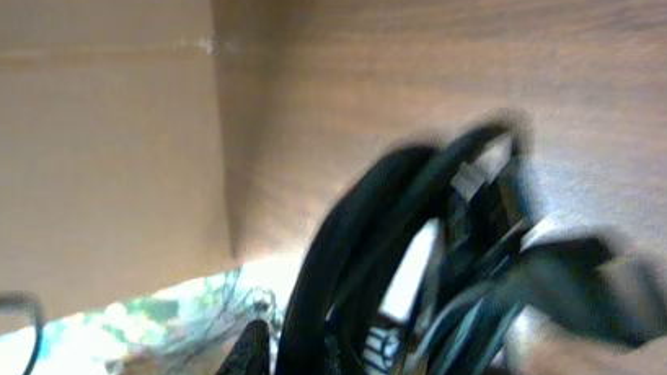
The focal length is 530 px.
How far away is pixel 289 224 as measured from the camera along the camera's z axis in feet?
2.567

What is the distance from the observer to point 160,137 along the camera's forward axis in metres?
0.851

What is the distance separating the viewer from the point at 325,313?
0.091 m

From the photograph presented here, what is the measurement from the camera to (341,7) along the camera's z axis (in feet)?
1.942

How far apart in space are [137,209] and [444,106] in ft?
1.847

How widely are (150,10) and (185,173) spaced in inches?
10.69

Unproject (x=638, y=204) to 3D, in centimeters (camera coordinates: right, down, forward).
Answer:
(21.0, 1.1, 38.2)

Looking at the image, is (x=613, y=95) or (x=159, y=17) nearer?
(x=613, y=95)

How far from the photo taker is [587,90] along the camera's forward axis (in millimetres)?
393

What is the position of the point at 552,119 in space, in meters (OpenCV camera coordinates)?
(0.168, -0.053, 0.420)

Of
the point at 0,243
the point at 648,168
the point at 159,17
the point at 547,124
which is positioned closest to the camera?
the point at 648,168

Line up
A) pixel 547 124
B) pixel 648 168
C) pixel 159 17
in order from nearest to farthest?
pixel 648 168 < pixel 547 124 < pixel 159 17

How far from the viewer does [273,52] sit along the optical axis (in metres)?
0.731

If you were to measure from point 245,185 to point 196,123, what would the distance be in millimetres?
136

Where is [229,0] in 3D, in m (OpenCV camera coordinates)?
(-0.164, -0.292, 0.805)

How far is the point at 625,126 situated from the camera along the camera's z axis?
0.377 metres

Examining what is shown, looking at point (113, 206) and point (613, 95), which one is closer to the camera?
point (613, 95)

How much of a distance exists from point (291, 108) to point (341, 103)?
0.112m

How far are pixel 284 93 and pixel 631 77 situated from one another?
1.485 ft

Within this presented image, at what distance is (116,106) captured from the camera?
799 mm

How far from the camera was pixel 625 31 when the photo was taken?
1.195ft

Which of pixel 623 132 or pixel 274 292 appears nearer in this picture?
pixel 623 132

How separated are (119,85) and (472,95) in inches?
22.06
